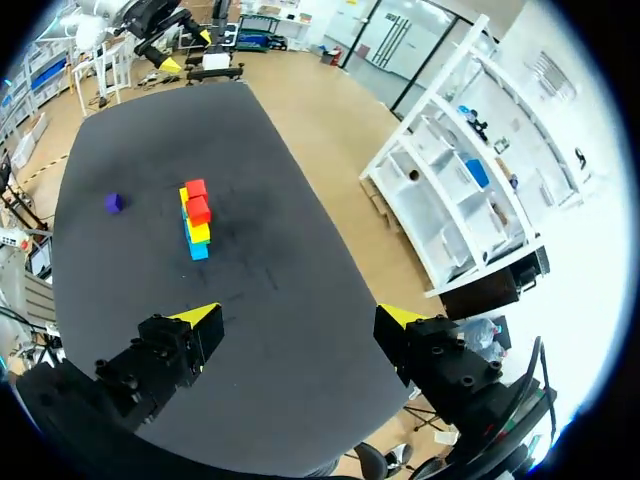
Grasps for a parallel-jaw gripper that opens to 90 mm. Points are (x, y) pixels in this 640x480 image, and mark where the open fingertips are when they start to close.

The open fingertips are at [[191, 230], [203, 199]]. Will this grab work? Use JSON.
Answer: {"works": false, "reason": "finger_hits_object"}

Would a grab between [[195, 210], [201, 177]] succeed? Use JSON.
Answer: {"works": false, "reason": "finger_hits_object"}

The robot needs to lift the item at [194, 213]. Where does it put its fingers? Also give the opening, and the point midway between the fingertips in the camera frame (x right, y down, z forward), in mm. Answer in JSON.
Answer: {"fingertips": [[180, 217], [215, 211]], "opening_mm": 58, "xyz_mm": [-168, -29, 295]}

